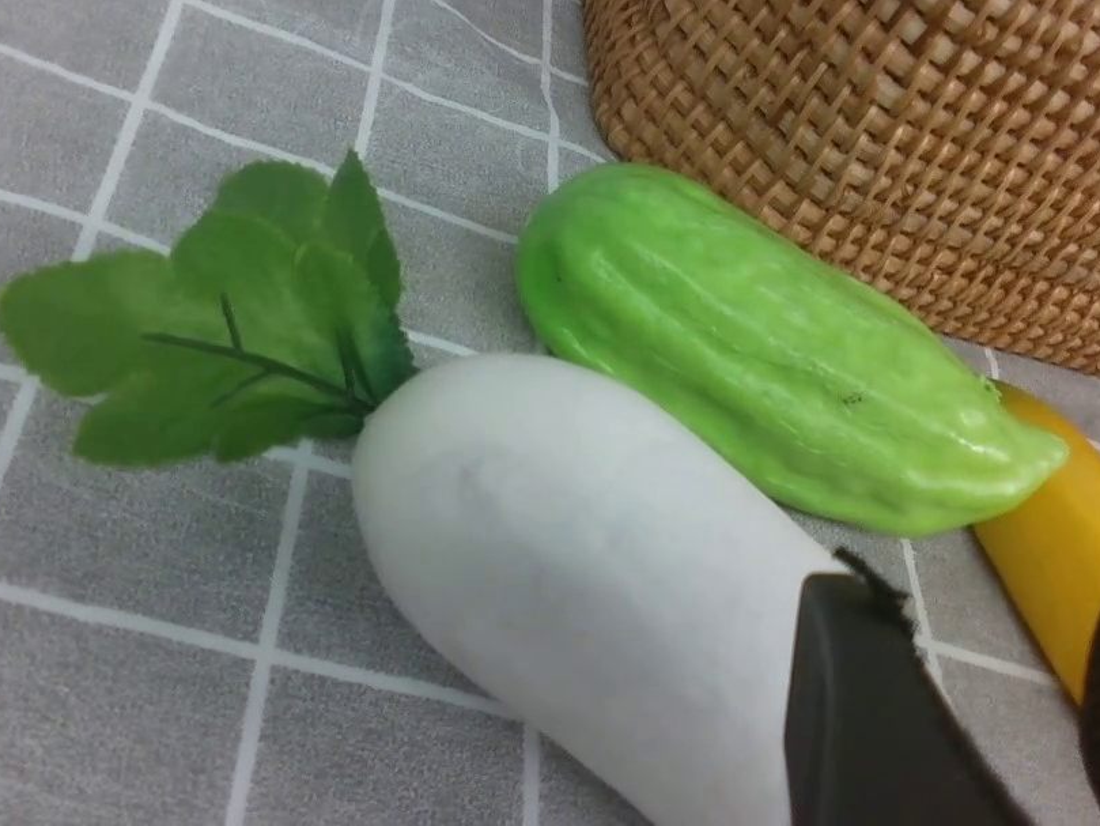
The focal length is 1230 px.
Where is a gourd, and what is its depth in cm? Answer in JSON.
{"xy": [673, 297], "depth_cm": 26.1}
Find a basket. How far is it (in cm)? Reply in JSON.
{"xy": [981, 55], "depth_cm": 28.9}
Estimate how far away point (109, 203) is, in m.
0.25
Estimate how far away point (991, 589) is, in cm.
30.9
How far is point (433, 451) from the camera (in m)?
0.19
